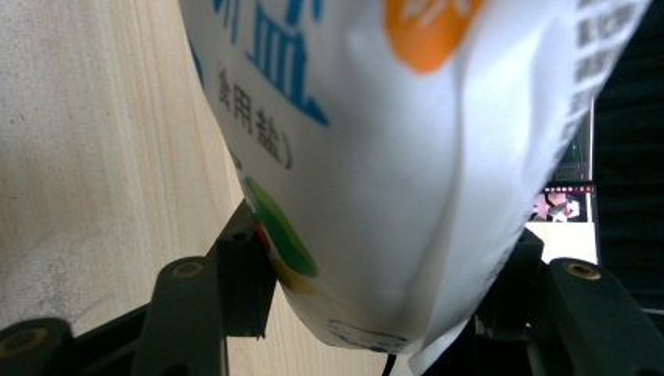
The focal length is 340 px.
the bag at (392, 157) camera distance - 4.4 cm
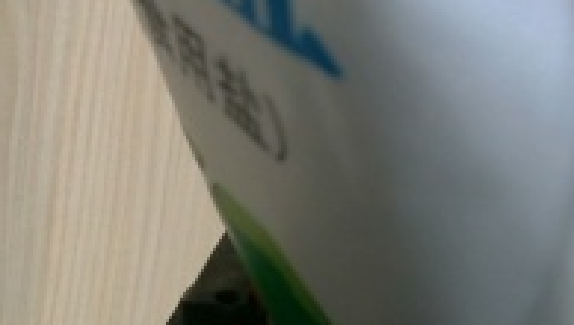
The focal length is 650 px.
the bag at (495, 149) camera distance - 4.5 cm
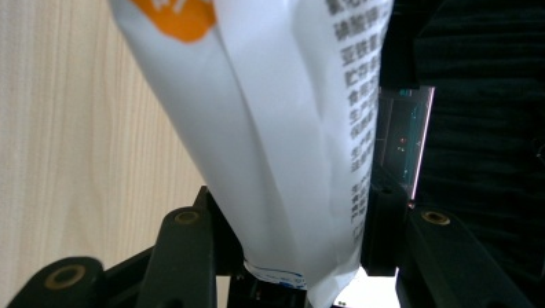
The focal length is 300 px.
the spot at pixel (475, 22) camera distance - 226.6 cm
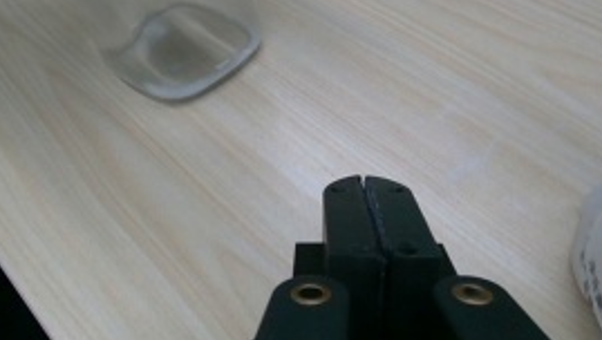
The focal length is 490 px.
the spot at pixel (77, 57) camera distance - 26.5 cm
